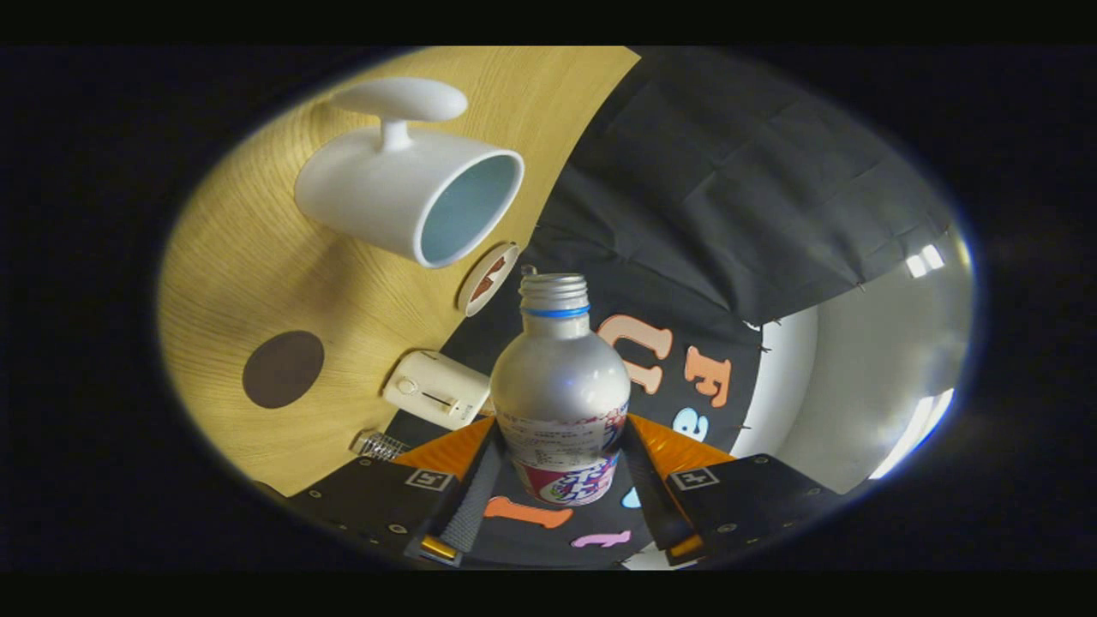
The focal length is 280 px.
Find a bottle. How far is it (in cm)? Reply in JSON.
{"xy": [561, 385], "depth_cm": 10.2}
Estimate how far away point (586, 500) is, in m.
0.13
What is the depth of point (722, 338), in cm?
102.2
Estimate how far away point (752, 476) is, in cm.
6.1
